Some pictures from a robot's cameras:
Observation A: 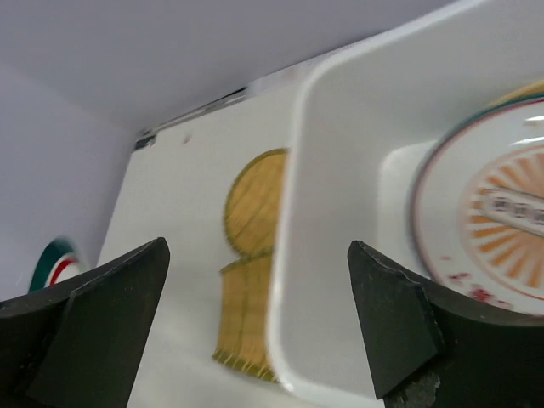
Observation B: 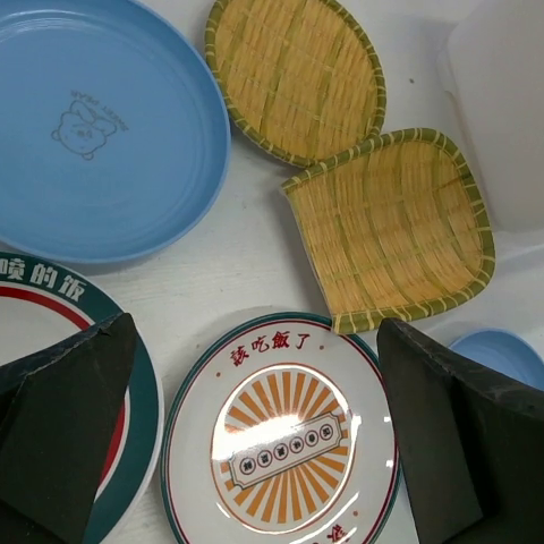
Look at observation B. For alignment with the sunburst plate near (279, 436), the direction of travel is right.
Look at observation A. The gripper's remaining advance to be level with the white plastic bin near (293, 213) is 3.6 inches.
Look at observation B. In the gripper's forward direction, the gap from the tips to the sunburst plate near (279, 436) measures 1.5 inches.
